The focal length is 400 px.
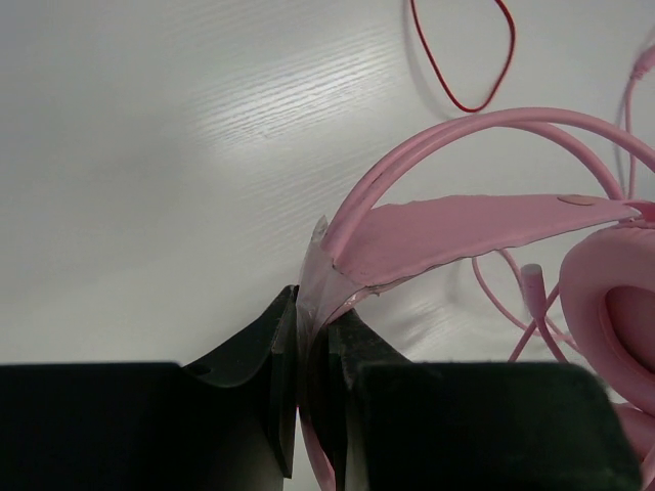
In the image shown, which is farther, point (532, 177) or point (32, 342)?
point (532, 177)

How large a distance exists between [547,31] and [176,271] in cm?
38.0

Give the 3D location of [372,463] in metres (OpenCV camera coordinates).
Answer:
(0.003, 0.016, 0.030)

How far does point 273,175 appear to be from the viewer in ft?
0.991

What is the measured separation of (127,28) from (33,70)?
6.6cm

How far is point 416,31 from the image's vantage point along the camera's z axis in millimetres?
326

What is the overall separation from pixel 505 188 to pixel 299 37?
0.702 ft

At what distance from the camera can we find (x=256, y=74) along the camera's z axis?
11.64 inches

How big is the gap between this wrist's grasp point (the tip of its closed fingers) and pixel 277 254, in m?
0.160

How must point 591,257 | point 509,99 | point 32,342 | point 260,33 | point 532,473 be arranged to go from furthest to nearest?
point 509,99 > point 260,33 > point 32,342 > point 591,257 > point 532,473

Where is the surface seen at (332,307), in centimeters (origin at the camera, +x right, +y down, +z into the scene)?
(0.0, 1.5, 11.0)

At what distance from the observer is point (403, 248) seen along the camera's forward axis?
127 millimetres

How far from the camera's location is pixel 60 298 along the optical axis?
10.60 inches

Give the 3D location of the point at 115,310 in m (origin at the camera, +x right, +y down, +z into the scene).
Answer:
(-0.151, 0.041, 0.278)

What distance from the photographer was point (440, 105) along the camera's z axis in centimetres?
33.4

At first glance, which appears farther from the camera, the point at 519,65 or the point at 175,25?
the point at 519,65

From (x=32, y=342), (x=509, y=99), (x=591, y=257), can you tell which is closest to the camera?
(x=591, y=257)

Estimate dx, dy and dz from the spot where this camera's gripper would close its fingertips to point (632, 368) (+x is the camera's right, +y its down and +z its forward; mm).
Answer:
(149, 39, 38)

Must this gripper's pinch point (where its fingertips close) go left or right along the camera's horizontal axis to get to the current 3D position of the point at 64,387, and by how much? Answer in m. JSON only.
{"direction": "left", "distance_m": 0.016}

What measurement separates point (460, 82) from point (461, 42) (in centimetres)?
3.4

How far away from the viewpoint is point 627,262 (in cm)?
16.2

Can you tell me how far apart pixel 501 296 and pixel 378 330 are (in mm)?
120

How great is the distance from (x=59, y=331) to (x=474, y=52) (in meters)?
0.388

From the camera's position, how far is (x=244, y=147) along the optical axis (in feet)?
0.970

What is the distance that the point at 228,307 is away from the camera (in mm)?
298

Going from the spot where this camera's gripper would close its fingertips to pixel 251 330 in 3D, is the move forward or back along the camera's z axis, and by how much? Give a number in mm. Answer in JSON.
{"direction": "back", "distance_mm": 49}

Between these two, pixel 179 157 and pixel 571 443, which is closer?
pixel 571 443
